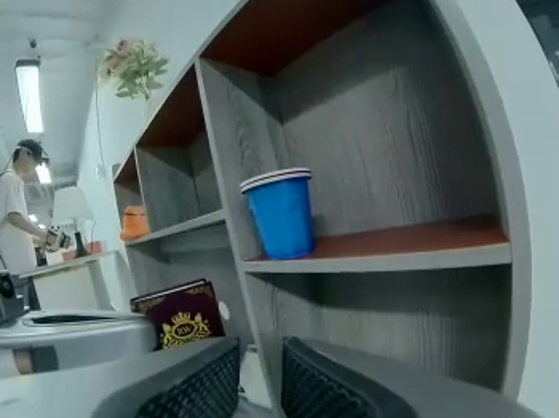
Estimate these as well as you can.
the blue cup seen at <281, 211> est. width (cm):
5.9
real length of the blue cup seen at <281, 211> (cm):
8.8
